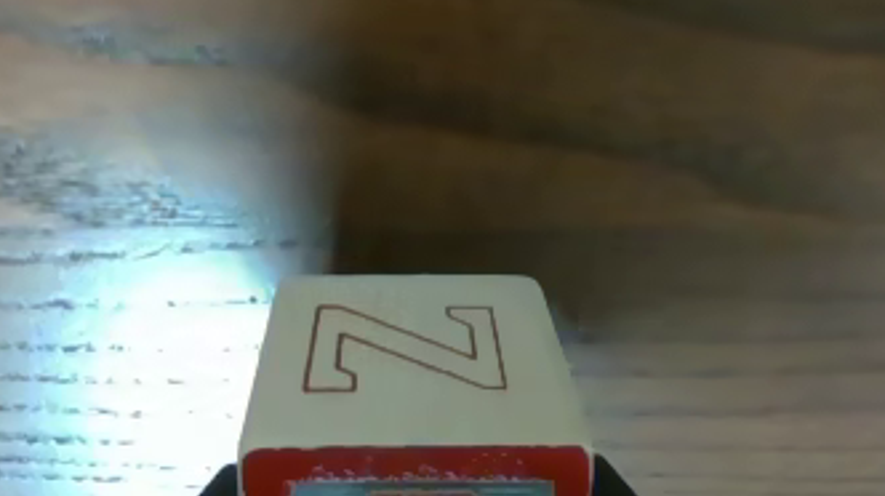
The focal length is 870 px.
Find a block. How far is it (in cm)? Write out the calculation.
Position in the image: (417, 441)
Edge pixels: (241, 485), (590, 485)
Size in pixels = 590 - 241 = 349 px
True size ≈ 3.0 cm
Depth = focal length * true size / size in pixels = 870 * 3.0 / 349 = 7.5 cm
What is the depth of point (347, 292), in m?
0.095
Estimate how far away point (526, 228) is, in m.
0.110
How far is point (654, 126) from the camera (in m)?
0.106
